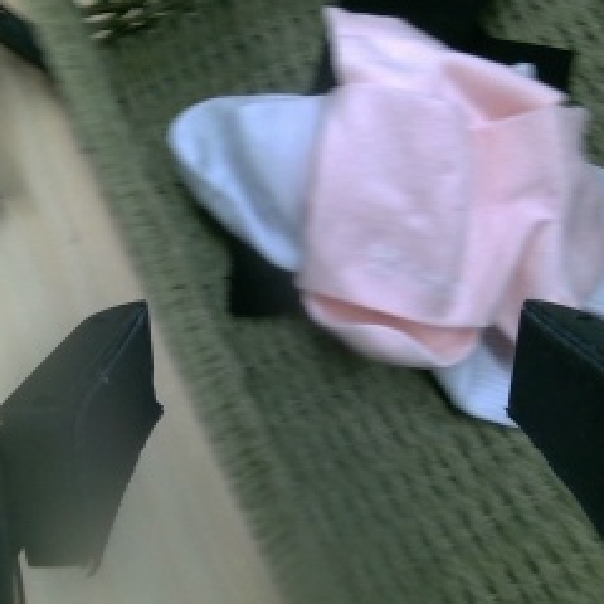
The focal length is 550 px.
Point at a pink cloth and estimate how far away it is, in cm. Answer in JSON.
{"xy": [456, 217], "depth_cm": 21.0}
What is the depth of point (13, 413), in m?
0.07
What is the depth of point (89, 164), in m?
0.28
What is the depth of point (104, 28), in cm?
27.4
